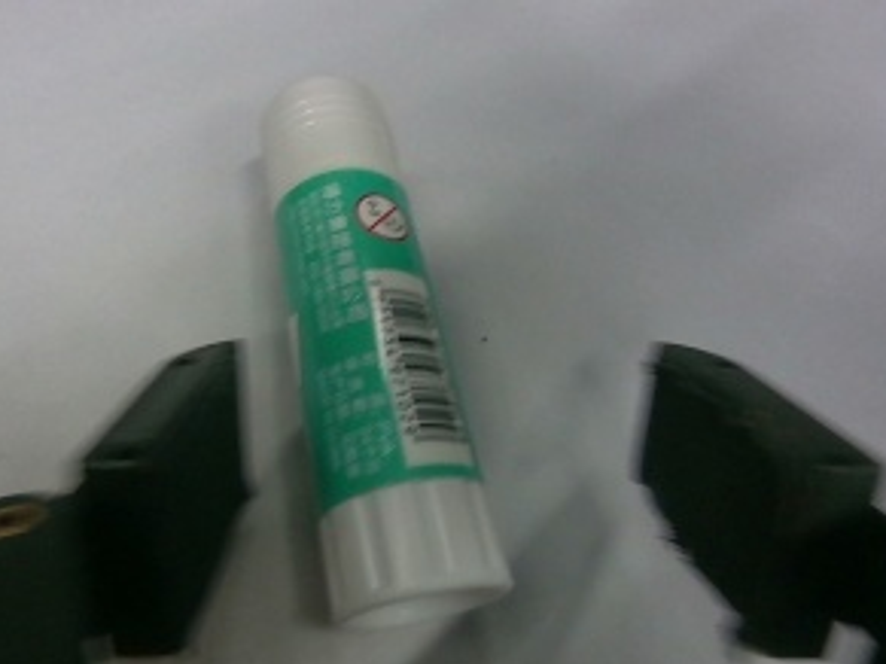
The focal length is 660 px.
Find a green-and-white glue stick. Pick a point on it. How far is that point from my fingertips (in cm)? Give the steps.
Where the fingertips would meet: at (439, 410), depth ≈ 11.4 cm
Green-and-white glue stick: at (385, 391), depth ≈ 9.4 cm
Ahead = object depth − fingertip depth = 9.4 − 11.4 = -2.0 cm
Right of the fingertips ≈ -0.9 cm
Down from the fingertips ≈ -0.4 cm
Total distance = √(ahead² + right² + down²) = √((-2.0)² + (-0.9)² + (-0.4)²) = 2.2 cm
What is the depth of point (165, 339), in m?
0.122
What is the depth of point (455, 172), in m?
0.154
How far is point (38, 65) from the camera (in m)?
0.155
